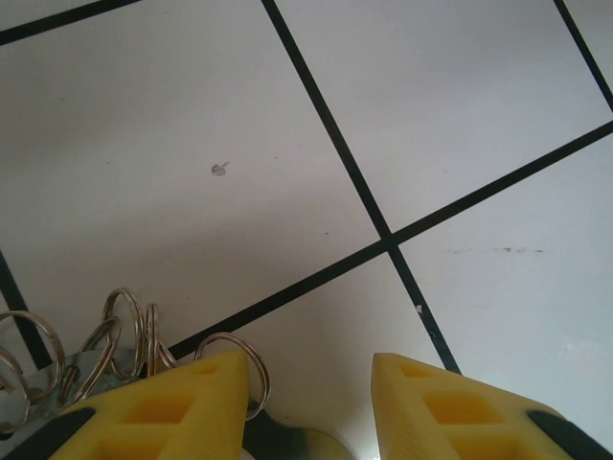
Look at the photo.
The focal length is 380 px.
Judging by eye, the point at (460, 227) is 5 in from the camera.
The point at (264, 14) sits 5 in from the camera.
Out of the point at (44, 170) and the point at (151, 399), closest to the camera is the point at (151, 399).
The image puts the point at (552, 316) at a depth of 5 in.
